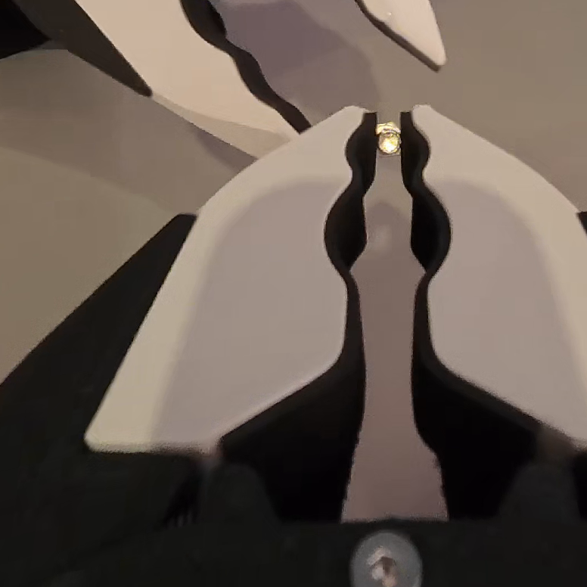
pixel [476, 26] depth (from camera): 384 millimetres
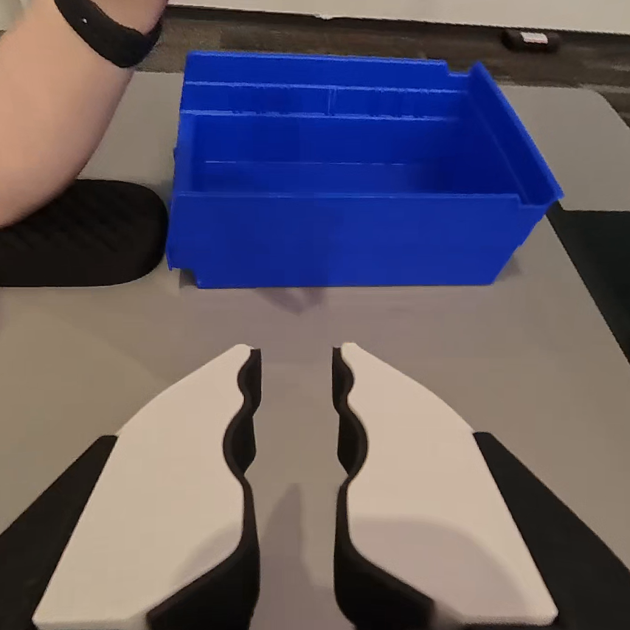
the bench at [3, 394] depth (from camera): 336 millimetres
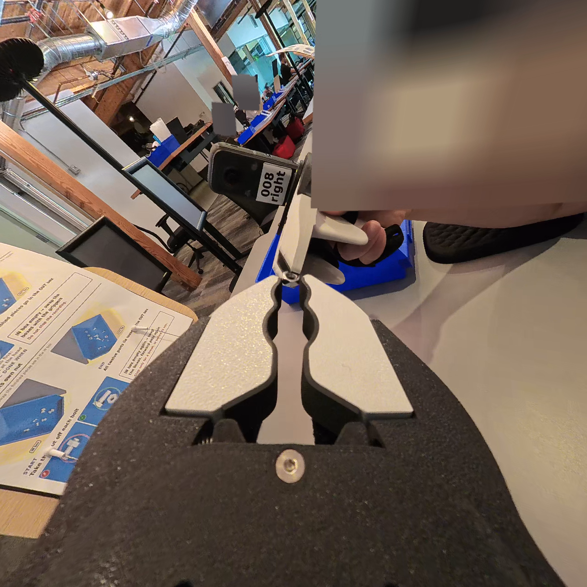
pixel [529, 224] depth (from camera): 320 millimetres
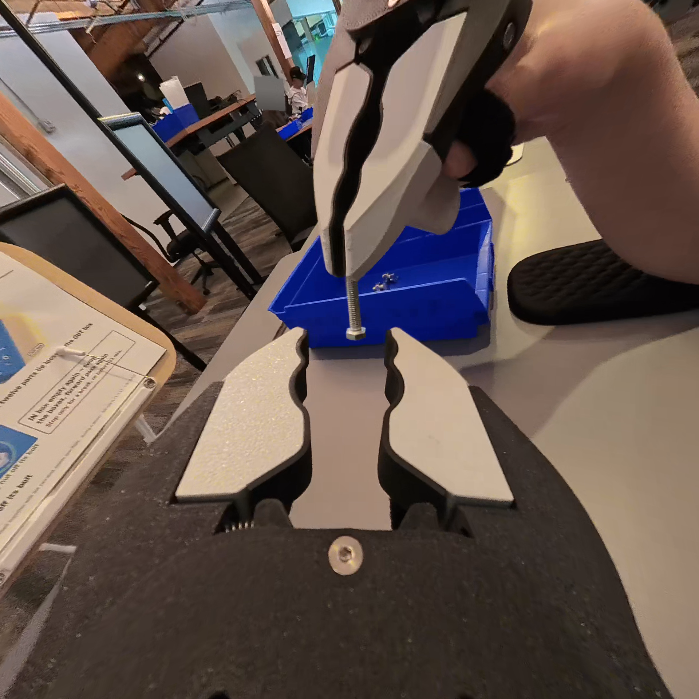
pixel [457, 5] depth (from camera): 98 millimetres
